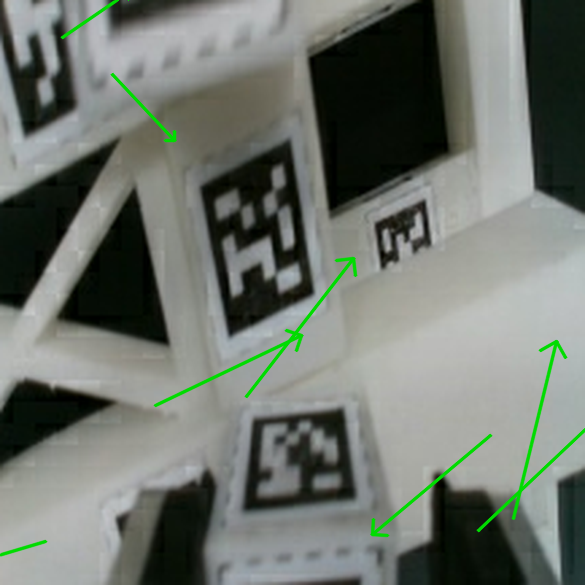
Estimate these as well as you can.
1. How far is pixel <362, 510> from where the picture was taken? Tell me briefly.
6.2 centimetres or so.
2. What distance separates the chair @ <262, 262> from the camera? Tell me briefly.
Its depth is about 9.4 centimetres.
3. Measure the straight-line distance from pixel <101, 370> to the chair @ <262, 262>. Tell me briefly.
Around 4.4 centimetres, point to point.
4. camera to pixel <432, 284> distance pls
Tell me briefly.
Pixel <432, 284> sits about 10.8 centimetres away.
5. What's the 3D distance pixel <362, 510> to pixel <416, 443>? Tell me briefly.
About 4.2 centimetres apart.
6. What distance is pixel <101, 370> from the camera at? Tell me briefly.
Estimated at 10.5 centimetres.
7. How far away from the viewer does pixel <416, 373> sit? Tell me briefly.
Maybe 9.8 centimetres.
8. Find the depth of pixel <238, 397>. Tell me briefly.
The depth is 9.9 centimetres.
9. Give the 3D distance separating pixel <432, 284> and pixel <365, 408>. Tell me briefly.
Somewhere around 2.7 centimetres.
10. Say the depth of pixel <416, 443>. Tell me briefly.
10.0 centimetres.
